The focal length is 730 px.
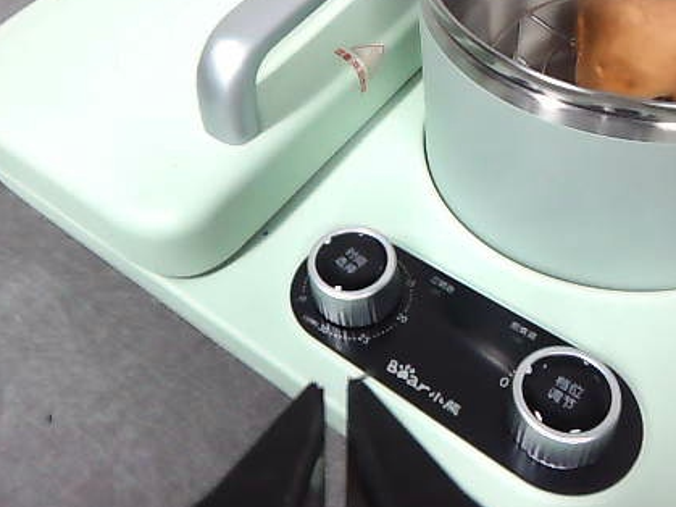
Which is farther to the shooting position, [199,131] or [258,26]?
[199,131]

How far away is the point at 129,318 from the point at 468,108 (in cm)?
19.8

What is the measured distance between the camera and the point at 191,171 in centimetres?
28.0

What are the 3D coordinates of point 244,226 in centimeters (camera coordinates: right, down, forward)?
(-3.7, -1.1, 28.9)

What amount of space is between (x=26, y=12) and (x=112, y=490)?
0.234 metres

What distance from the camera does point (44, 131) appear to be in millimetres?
304

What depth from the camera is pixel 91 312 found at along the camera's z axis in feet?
1.166

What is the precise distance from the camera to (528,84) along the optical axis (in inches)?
8.36

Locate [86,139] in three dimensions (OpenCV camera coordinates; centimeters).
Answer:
(-10.3, -4.7, 29.8)

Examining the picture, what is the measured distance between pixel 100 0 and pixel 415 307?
21.9 centimetres

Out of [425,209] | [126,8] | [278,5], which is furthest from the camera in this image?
[126,8]

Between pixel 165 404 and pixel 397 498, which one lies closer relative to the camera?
pixel 397 498

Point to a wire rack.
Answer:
[538, 31]

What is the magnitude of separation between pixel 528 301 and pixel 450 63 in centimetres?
9.3

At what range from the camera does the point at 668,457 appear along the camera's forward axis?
0.764 feet

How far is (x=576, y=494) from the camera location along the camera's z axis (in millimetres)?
228

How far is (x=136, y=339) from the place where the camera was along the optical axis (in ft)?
1.126

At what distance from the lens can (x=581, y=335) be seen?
0.259 m
